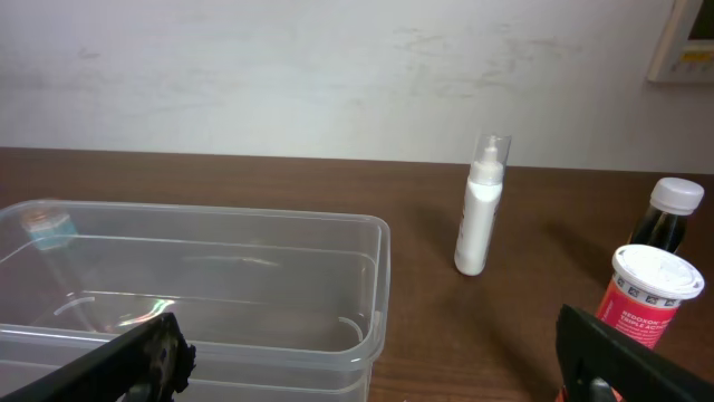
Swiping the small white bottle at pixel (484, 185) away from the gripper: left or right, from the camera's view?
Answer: Right
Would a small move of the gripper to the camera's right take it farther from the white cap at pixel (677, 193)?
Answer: No
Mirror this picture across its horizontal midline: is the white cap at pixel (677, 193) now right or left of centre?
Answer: Right
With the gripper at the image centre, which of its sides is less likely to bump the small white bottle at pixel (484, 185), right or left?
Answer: Left
